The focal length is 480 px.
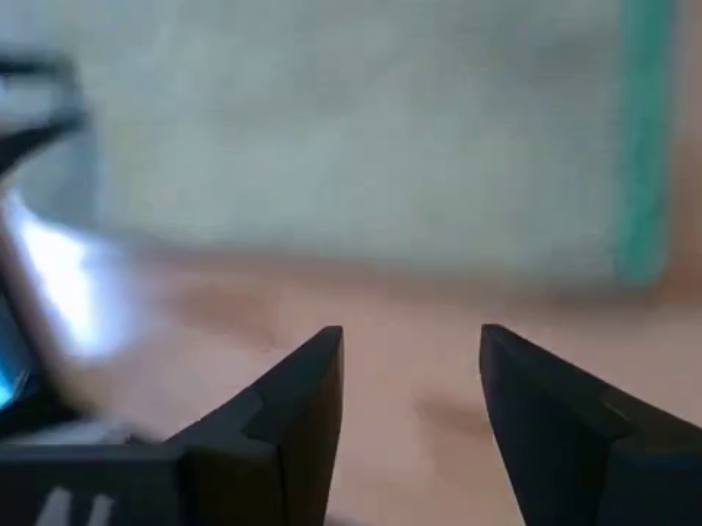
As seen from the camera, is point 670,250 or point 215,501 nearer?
point 215,501

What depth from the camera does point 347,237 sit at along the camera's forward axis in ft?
0.58

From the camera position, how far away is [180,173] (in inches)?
8.91

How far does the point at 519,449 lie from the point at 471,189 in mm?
78

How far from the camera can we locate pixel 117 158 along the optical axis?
0.845 ft

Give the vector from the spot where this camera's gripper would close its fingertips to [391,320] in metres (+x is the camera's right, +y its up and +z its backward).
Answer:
(0.000, -0.003, -0.069)

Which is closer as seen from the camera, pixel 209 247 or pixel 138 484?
pixel 138 484

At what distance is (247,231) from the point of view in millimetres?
211

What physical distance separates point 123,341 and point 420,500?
9.59 inches

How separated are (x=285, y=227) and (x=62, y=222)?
22.4 cm

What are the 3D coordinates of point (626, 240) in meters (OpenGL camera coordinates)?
(0.070, 0.006, -0.118)

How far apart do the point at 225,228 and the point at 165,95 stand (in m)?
0.06

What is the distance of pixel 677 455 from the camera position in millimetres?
46

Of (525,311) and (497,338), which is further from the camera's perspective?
(525,311)

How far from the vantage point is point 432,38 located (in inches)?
5.11

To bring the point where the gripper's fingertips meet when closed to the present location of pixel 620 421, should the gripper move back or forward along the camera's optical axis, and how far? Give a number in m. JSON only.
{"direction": "back", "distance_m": 0.047}

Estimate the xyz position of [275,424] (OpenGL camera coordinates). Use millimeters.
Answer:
(-10, -21, -64)

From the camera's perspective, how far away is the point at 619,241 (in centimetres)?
11.9

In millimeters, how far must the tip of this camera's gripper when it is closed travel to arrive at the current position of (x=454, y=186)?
56

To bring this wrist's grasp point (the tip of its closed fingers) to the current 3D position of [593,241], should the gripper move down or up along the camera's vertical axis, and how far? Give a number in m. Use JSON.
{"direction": "up", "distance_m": 0.024}

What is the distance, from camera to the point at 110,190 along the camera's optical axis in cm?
27.5

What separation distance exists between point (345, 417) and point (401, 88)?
0.474ft

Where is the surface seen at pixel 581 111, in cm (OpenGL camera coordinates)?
(5.6, 3.7, -11.4)

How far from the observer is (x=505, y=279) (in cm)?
14.3

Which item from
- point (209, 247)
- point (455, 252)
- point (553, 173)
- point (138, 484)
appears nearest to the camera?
point (138, 484)

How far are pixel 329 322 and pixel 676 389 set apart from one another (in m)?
0.12

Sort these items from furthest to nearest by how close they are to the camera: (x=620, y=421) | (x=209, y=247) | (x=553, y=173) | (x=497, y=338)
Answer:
(x=209, y=247), (x=553, y=173), (x=497, y=338), (x=620, y=421)
